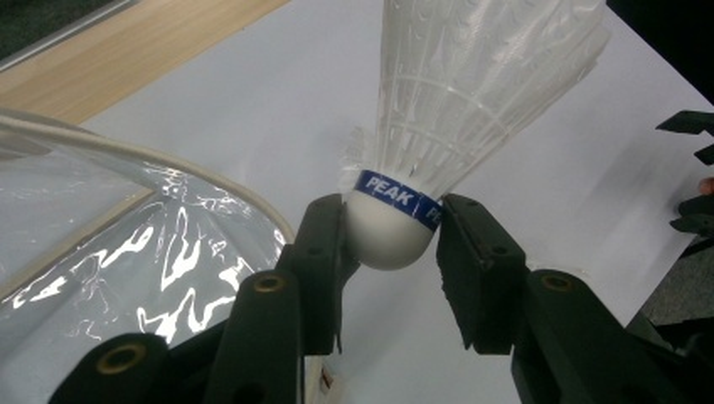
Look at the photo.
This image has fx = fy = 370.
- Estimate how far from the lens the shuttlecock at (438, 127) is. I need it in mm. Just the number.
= 94
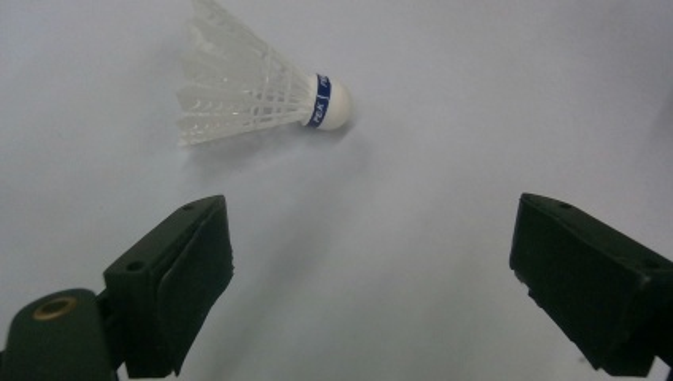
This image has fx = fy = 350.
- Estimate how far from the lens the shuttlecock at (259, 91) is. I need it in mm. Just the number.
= 144
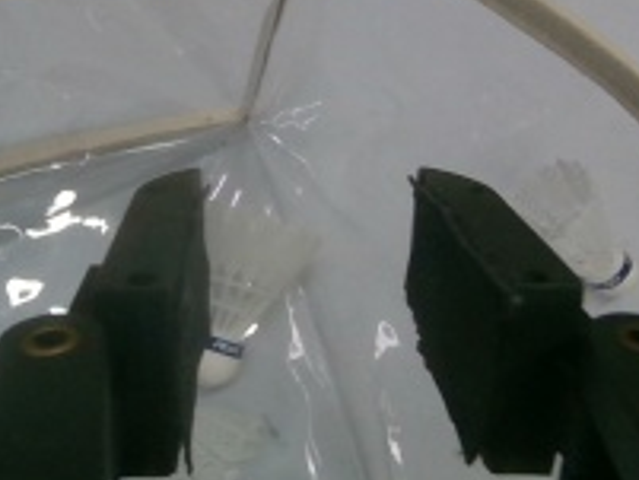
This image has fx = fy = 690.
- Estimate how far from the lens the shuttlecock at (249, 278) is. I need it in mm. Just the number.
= 338
